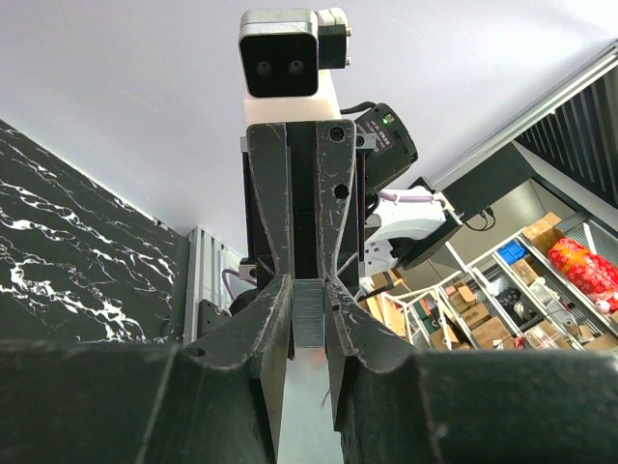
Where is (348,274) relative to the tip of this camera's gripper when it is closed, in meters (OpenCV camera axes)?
(0.023, 0.002, 0.060)

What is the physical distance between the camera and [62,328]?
0.432 metres

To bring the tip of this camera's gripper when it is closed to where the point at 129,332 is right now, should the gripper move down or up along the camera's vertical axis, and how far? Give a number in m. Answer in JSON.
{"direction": "down", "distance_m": 0.111}

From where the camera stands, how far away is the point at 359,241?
22.6cm

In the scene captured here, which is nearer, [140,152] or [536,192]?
[140,152]

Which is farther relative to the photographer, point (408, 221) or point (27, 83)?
point (27, 83)

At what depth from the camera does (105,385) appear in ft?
0.104

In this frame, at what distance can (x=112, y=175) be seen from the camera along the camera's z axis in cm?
68.6

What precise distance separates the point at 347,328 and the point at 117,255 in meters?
0.573

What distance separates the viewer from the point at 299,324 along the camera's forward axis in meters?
0.152

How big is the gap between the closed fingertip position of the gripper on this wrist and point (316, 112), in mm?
121

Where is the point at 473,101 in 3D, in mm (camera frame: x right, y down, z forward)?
(335, -274, 768)

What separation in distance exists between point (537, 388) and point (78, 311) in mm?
535

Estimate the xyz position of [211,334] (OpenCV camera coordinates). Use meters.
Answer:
(-0.023, 0.023, 0.087)

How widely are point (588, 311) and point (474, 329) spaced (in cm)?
86.8

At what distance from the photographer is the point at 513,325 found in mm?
3189

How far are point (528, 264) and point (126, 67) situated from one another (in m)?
3.566

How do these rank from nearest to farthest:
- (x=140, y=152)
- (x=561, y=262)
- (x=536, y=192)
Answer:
(x=140, y=152) < (x=561, y=262) < (x=536, y=192)

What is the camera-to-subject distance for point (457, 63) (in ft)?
2.314

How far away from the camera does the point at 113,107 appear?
24.90 inches

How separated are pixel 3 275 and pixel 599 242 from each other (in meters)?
3.890

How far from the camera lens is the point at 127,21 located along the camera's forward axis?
56.8cm

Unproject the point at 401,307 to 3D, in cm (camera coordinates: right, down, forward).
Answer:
(62.0, 49.3, 256.8)

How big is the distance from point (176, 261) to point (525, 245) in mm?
3446

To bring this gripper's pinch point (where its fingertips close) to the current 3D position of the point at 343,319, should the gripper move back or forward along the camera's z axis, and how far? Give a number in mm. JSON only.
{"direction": "back", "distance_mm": 49}

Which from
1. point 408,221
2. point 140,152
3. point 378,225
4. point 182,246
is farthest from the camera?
point 182,246

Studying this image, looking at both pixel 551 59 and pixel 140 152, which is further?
pixel 551 59
